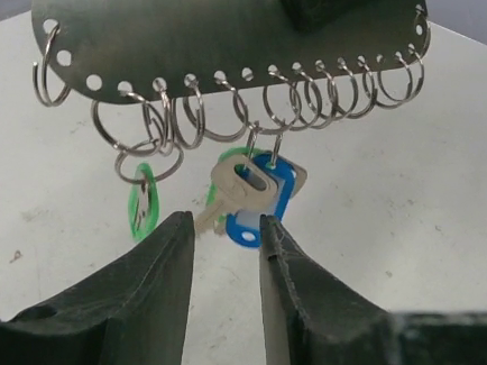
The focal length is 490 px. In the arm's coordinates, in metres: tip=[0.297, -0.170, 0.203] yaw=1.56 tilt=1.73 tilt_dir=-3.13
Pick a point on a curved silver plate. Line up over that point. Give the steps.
Curved silver plate: pixel (156, 20)
Spot straight below the gripper: below the picture
Offset right in the picture: about -0.026 m
Offset up in the picture: about 0.032 m
Picture right, in the arm's axes = (cos(yaw), sin(yaw)) = (cos(1.56), sin(1.56)) = (0.011, 1.000)
Picture up, in the arm's axes = (-sin(yaw), cos(yaw)) = (-1.000, 0.011)
Move = offset right * picture right + offset up * picture up = -0.026 * (0.011, 1.000) + 0.032 * (-1.000, 0.011) = (-0.032, -0.026) m
Target = tip + move = (0.297, -0.170) + (-0.032, -0.026) = (0.265, -0.196) m
Distance to move = sqrt((-0.032)^2 + (-0.026)^2) = 0.041 m
Lined up before moving (within 0.02 m)? 0.041 >= 0.02, so no
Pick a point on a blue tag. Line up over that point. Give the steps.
Blue tag: pixel (242, 222)
Spot straight below the gripper: below the picture
Offset right in the picture: about 0.011 m
Offset up in the picture: about 0.035 m
Picture right, in the arm's axes = (cos(yaw), sin(yaw)) = (cos(1.56), sin(1.56)) = (0.011, 1.000)
Picture up, in the arm's axes = (-sin(yaw), cos(yaw)) = (-1.000, 0.011)
Move = offset right * picture right + offset up * picture up = 0.011 * (0.011, 1.000) + 0.035 * (-1.000, 0.011) = (-0.035, 0.011) m
Target = tip + move = (0.297, -0.170) + (-0.035, 0.011) = (0.262, -0.159) m
Distance to move = sqrt((-0.035)^2 + 0.011^2) = 0.037 m
Lined up before moving (within 0.02 m)? 0.037 >= 0.02, so no
